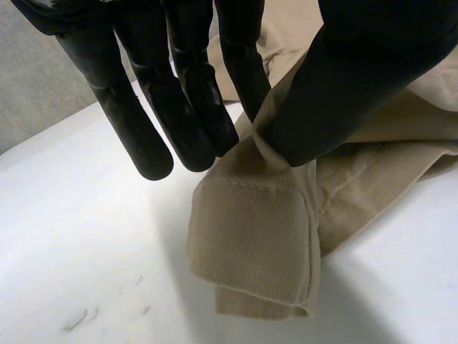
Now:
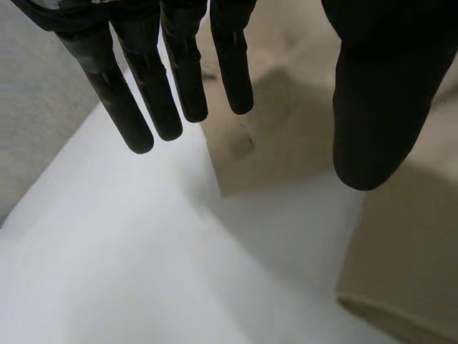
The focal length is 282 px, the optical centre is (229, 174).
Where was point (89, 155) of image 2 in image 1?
[92, 125]
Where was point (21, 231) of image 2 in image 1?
[12, 164]
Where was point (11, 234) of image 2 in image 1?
[3, 164]
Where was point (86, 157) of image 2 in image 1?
[89, 125]
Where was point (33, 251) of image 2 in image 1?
[16, 180]
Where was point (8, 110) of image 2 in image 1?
[45, 69]
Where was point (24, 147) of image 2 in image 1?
[44, 102]
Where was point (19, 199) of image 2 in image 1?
[21, 141]
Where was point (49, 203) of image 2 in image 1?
[44, 150]
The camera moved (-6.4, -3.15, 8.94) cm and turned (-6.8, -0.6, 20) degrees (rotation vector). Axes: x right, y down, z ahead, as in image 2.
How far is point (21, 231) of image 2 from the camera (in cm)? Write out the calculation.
In image 1: (12, 164)
Lens distortion: small
With the camera's turn undone = (12, 164) rotated by (6.8, 0.6, -20) degrees = (21, 205)
Disparity in y = 205 - 231 = -26 px
Pixels from centre = 205 - 174 = 31 px
Depth = (focal length * move down - pixels from centre * move ahead) / disparity = (282 * (-3.15) - 31 * 8.94) / (-26) = (-888.3 - 277.14) / (-26) = -1165.44 / (-26) = 44.8 cm
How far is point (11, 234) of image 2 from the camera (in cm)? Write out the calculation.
In image 1: (3, 164)
Lens distortion: small
With the camera's turn undone = (3, 164) rotated by (6.8, 0.6, -20) degrees = (13, 208)
Disparity in y = 208 - 234 = -26 px
Pixels from centre = 208 - 174 = 34 px
Depth = (focal length * move down - pixels from centre * move ahead) / disparity = (282 * (-3.15) - 34 * 8.94) / (-26) = (-888.3 - 303.96) / (-26) = -1192.26 / (-26) = 45.9 cm
